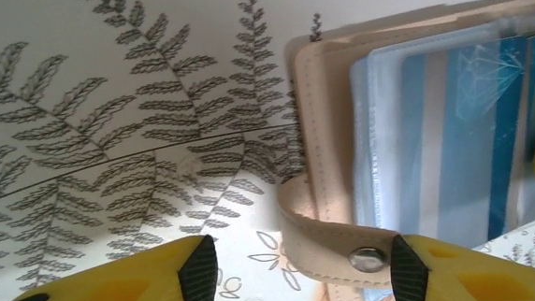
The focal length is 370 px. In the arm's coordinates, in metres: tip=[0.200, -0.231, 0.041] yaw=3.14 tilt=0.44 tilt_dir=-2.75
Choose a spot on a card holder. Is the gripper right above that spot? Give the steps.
Card holder: at (322, 236)
Where the gripper would land: (281, 219)
Offset right in the picture ≈ 0.008 m
Offset up in the picture ≈ -0.001 m
Picture right, in the arm's axes = (cos(yaw), sin(yaw)) = (cos(3.14), sin(3.14)) = (-1.000, 0.002)
Picture up, in the arm's axes = (-sin(yaw), cos(yaw)) = (-0.002, -1.000)
Move = offset right × picture right + offset up × picture up = 0.008 × (-1.000, 0.002) + (-0.001) × (-0.002, -1.000) = (-0.008, 0.001) m
Target = tip + move = (0.200, -0.231) + (-0.008, 0.001) = (0.192, -0.230) m
Distance to move = √((-0.008)² + 0.001²) = 0.008 m
Lined up (within 0.02 m)? 0.008 < 0.02, so yes
